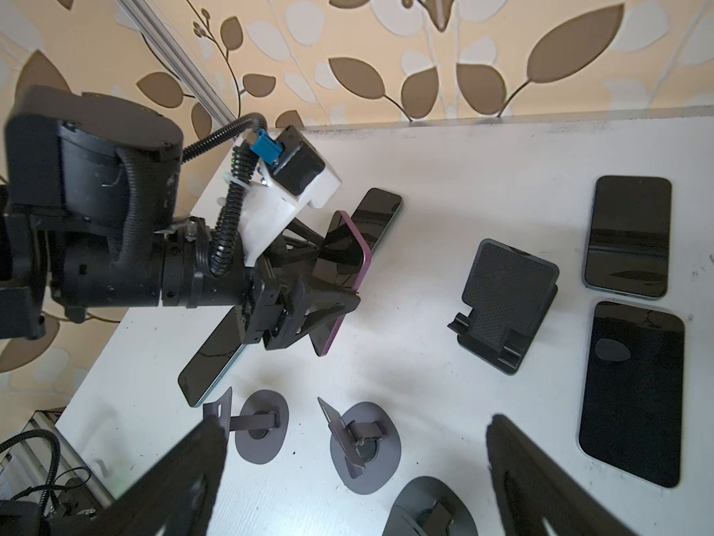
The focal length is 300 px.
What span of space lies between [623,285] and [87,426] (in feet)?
2.729

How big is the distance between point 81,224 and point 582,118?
595mm

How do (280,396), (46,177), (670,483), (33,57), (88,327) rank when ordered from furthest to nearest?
(88,327)
(33,57)
(280,396)
(670,483)
(46,177)

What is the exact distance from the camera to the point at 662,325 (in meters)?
0.305

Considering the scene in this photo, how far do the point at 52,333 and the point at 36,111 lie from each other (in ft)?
2.159

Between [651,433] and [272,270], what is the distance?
360 mm

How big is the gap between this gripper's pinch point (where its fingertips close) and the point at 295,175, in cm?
16.8

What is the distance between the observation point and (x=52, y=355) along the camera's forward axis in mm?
594

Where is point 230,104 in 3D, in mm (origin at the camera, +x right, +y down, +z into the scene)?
(-319, -386, 746)

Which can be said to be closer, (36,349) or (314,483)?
(314,483)

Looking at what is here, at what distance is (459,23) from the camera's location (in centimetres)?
42.7

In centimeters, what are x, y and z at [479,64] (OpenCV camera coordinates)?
(19.0, -29.5, 46.4)

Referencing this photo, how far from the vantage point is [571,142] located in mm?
433

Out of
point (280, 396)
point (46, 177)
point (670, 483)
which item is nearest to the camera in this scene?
point (46, 177)

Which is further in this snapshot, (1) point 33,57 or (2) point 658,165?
(1) point 33,57

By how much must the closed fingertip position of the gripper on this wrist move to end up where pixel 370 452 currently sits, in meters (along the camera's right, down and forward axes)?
(0.016, 0.145, 0.248)

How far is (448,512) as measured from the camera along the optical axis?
0.299m

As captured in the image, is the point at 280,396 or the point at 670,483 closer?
the point at 670,483

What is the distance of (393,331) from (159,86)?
723mm

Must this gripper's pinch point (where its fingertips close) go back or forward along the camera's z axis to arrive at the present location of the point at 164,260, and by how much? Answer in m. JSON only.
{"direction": "forward", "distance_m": 0.115}

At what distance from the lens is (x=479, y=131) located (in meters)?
0.502

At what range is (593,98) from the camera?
44.9cm

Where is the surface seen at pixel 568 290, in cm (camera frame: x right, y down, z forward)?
(24.3, 2.4, 35.2)

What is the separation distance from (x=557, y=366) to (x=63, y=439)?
0.798 m

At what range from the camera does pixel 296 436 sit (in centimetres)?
39.1

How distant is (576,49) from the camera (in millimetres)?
407

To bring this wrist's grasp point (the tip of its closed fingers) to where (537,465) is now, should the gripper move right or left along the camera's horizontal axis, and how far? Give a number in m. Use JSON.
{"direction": "right", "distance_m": 0.044}
